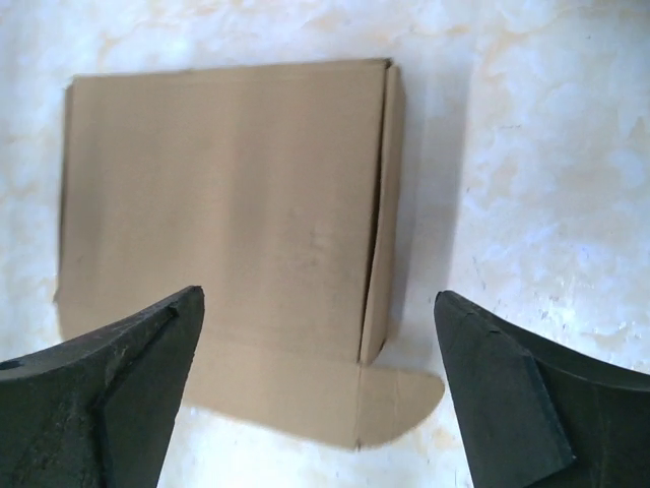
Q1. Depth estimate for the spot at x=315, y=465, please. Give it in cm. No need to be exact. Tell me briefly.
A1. 32 cm, roughly.

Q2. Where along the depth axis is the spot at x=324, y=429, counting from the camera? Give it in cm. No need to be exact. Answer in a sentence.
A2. The depth is 25 cm.

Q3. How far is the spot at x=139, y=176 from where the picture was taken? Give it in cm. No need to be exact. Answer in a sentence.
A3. It's about 29 cm away.

